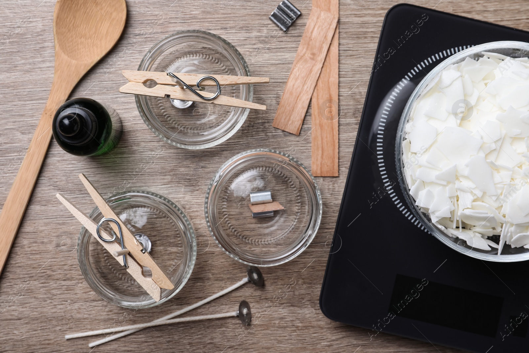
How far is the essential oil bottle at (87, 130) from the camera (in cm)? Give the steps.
Edge pixels: (52, 126), (122, 126)
Real size ≈ 3.5 cm
Size in the image = 122 - 52 = 70 px
Focal length ≈ 810 px
Distance = focal length × real size / size in the image = 810 × 3.5 / 70 = 40.5 cm
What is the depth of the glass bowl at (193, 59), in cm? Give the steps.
Edge pixels: (193, 29), (193, 149)
Real size ≈ 6.3 cm
Size in the image = 149 - 29 = 120 px
Distance = focal length × real size / size in the image = 810 × 6.3 / 120 = 42.5 cm
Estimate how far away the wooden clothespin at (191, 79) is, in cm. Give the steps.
Edge pixels: (123, 74), (268, 82)
Real size ≈ 7.3 cm
Size in the image = √((268 - 123)² + (82 - 74)²) = 145 px
Distance = focal length × real size / size in the image = 810 × 7.3 / 145 = 40.8 cm
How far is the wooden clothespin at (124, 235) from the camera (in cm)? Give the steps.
Edge pixels: (78, 175), (174, 287)
Real size ≈ 7.3 cm
Size in the image = √((174 - 78)² + (287 - 175)²) = 148 px
Distance = focal length × real size / size in the image = 810 × 7.3 / 148 = 40.0 cm
